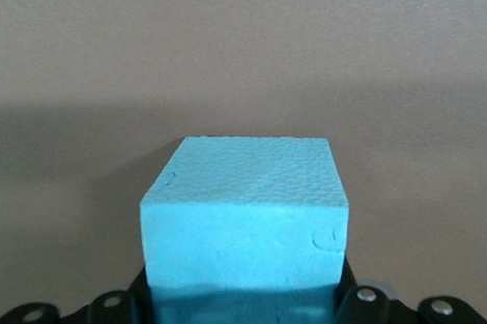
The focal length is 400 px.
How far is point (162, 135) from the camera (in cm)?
16.9
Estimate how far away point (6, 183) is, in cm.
16.7
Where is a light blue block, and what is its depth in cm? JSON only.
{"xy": [246, 213], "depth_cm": 10.8}
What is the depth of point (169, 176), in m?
0.124
